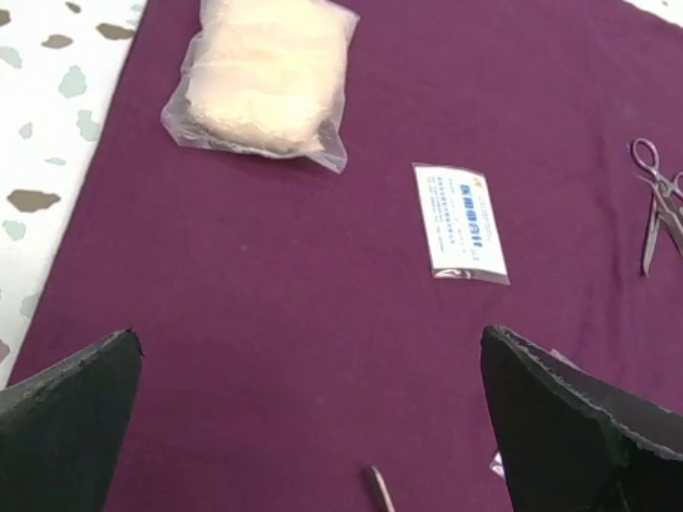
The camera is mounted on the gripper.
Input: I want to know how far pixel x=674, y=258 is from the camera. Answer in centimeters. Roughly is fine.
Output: 38 cm
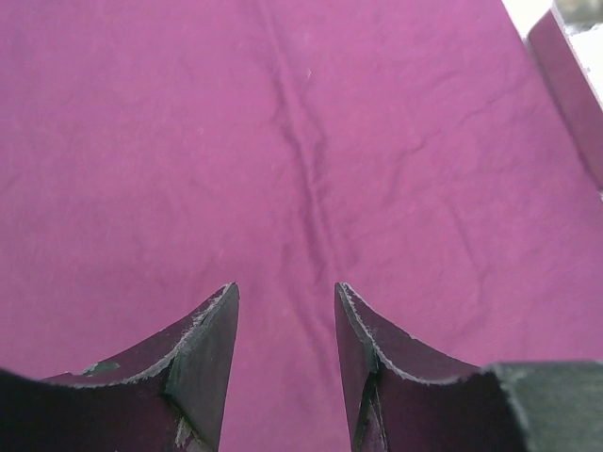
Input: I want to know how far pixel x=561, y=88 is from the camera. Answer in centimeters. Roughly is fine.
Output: 39 cm
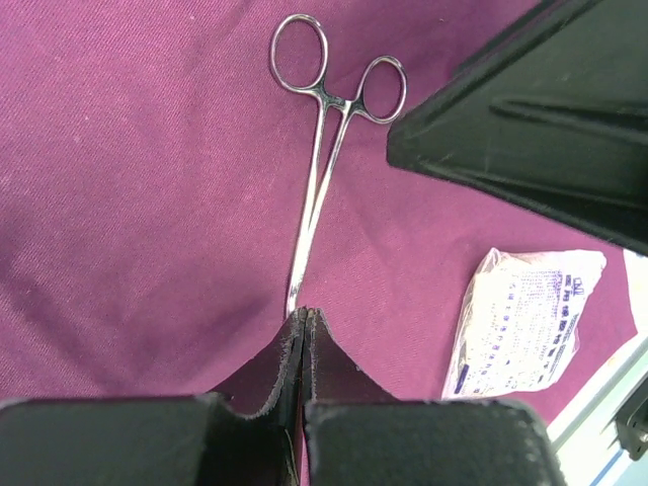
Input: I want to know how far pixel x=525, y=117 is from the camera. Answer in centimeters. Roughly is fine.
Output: 10 cm
